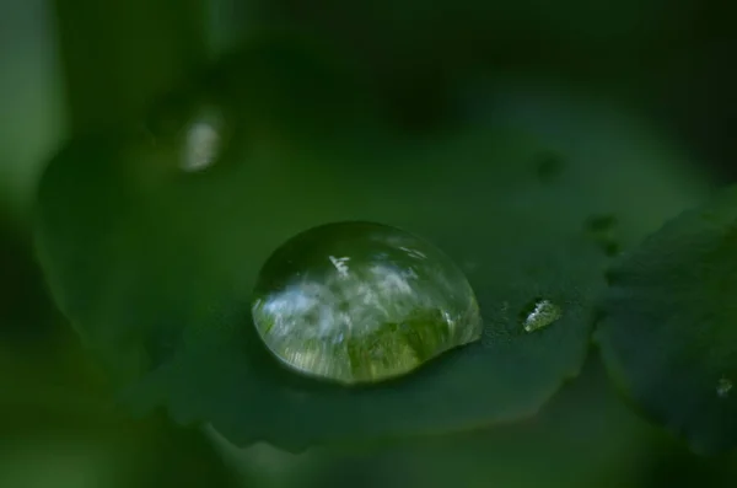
[request] Give me a length estimate for the blurred green leaf at x=258, y=193. [millimetres] Just the number.
[reply] 22
[request] distance from camera to the tiny water bead at x=362, y=304 (millimetres)? Just the number.
[reply] 44
[request] Depth estimate for the blurred green leaf at x=258, y=193, please. [millimetres] Just the number.
[reply] 51
